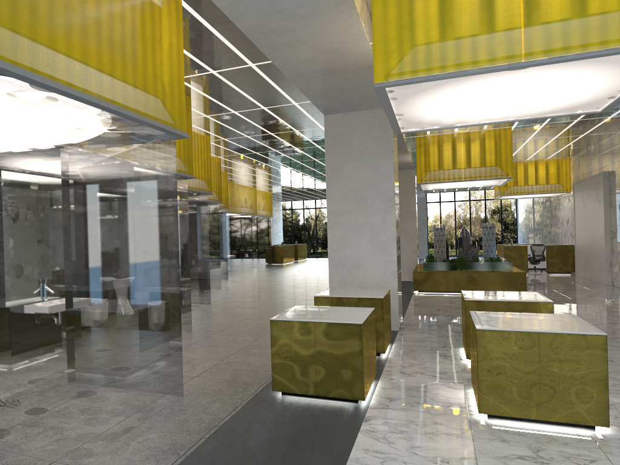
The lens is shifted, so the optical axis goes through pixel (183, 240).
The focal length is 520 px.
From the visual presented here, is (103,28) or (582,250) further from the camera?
(582,250)

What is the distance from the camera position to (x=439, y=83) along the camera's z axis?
6257 millimetres

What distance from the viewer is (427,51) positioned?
19.7ft

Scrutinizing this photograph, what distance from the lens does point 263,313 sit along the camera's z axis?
1564 cm

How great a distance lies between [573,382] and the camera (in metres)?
5.94

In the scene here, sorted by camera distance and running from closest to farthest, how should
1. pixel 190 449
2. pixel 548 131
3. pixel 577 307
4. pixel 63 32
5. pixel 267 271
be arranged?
pixel 63 32 < pixel 190 449 < pixel 577 307 < pixel 548 131 < pixel 267 271

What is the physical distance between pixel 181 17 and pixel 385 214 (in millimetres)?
7342

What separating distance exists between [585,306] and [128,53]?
53.1 ft

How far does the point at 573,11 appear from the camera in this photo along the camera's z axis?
5.40m

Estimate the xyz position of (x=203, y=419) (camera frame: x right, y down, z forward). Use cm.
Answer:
(23, 232, 670)

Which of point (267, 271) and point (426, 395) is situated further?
point (267, 271)

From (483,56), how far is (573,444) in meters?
4.36

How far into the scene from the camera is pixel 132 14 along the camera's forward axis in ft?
21.1

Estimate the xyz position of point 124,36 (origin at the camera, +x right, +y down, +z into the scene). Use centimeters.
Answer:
(-72, -247, 626)

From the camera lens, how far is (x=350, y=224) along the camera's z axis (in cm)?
1283

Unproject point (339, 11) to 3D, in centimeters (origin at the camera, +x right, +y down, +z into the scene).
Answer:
(211, -309, 699)

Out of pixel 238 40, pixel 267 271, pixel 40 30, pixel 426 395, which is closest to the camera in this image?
pixel 40 30

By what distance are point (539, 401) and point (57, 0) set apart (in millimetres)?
6986

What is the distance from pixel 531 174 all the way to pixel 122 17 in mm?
27883

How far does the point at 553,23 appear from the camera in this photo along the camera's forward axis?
5478 millimetres

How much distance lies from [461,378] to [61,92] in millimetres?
7386

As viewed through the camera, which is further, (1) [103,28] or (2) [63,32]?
(1) [103,28]

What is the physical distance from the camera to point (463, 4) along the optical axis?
19.2 feet
